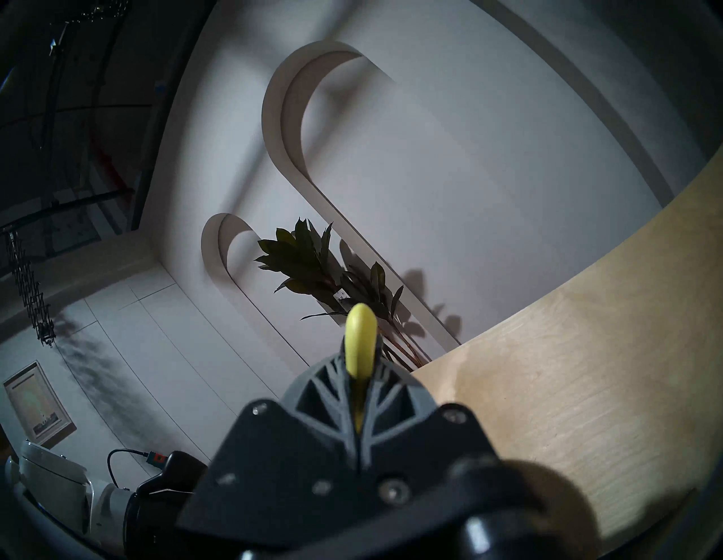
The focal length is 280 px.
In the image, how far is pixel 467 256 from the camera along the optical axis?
5.042ft

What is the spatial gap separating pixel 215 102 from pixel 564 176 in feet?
6.894

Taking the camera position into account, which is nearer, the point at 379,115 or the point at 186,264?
the point at 379,115

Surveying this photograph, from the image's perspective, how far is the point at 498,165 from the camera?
1173 mm

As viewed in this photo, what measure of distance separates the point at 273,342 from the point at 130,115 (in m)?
3.253

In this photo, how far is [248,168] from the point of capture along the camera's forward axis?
1747 mm

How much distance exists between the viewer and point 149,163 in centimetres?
212.0

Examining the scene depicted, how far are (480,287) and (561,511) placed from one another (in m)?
1.528

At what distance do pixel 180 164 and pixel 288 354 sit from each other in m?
1.816

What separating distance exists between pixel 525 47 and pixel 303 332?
2.304 metres

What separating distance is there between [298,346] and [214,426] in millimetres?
937

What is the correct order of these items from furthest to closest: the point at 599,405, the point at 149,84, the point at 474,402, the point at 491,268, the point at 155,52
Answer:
the point at 149,84
the point at 155,52
the point at 491,268
the point at 474,402
the point at 599,405

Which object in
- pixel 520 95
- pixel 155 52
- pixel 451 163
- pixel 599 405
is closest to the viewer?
pixel 599 405

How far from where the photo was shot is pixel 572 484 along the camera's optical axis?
161 mm

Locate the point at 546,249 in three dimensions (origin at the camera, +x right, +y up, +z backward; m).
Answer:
(0.969, 0.152, -1.321)

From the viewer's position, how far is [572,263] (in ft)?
3.895

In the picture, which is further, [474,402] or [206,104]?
[206,104]

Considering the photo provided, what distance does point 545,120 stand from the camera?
3.333 feet

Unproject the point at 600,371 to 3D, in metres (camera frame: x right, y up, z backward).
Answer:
(0.233, -0.089, -0.226)

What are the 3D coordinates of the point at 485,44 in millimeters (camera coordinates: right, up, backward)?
(551, 1008, -993)

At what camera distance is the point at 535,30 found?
3.275ft

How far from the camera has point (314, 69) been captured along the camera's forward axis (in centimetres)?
151.3

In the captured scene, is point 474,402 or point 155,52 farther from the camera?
point 155,52
